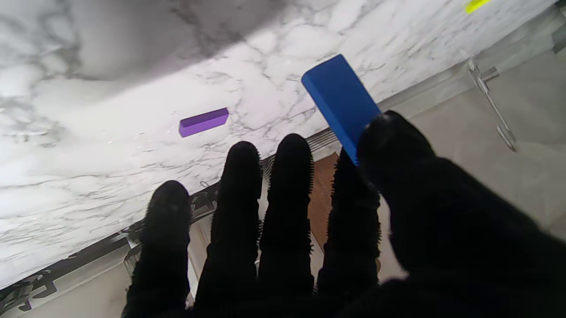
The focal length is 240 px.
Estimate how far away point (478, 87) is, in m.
0.751
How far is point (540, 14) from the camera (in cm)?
70.9
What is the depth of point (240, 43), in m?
0.144
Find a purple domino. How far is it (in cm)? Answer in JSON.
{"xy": [204, 122], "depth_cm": 20.6}
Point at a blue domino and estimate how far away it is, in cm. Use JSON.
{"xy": [340, 103], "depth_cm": 8.9}
